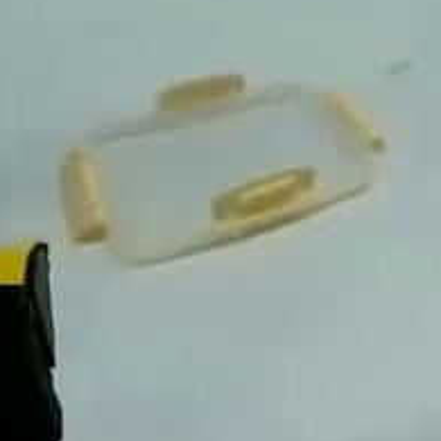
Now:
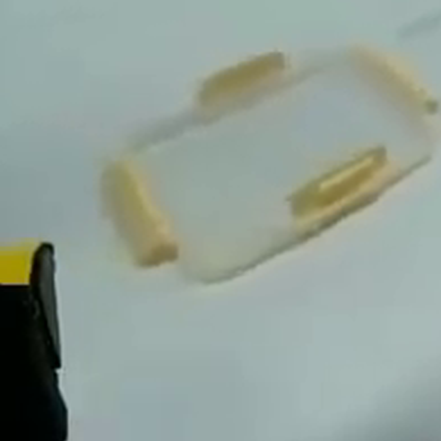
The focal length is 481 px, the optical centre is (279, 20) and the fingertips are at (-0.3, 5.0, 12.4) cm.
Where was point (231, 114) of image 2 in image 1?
[188, 124]
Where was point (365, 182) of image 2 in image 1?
[292, 198]
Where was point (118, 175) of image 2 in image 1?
[75, 163]
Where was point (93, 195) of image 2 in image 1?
[53, 180]
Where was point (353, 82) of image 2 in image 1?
[305, 114]
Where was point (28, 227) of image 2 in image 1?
out of view
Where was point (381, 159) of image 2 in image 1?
[307, 179]
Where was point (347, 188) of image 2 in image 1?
[271, 201]
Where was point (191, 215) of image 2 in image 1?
[129, 205]
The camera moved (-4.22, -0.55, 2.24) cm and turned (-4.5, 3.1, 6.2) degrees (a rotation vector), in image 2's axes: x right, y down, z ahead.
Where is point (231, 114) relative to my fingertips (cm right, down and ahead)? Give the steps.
Match in image 1: (188, 124)
Lens distortion: small
With the camera's turn undone = (188, 124) rotated by (4.5, -3.1, -6.2) degrees = (172, 97)
Shift in x = 172 - 231 = -59 px
Pixels from centre = 172 - 279 = -107 px
Depth = (focal length * move right - pixels from centre * move ahead) / shift = (481 * (-4.22) - (-107) * 2.24) / (-59) = (-2029.82 - (-239.68)) / (-59) = -1790.14 / (-59) = 30.3 cm
Right of the camera = (x - centre x) * depth / focal length = (231 - 279) * 30.3 / 481 = -3.0 cm
Down from the camera = (y - centre y) * depth / focal length = (114 - 20) * 30.3 / 481 = 5.9 cm
Offset = (right, down, depth) - fingertips = (-3.0, 5.9, 30.3) - (-0.3, 5.0, 12.4) = (-2.7, 0.9, 17.9) cm
Would closing now pinch that exact spot? no
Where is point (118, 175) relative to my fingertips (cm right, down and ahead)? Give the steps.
Match in image 1: (75, 163)
Lens distortion: too large to triangulate
Depth by eye ~ 25.0 cm
Right of the camera ~ -9.0 cm
Down from the camera ~ 8.7 cm
Offset = (right, down, depth) - fingertips = (-9.0, 8.7, 25.0) - (-0.3, 5.0, 12.4) = (-8.7, 3.7, 12.6) cm
Would closing now pinch that exact spot? no
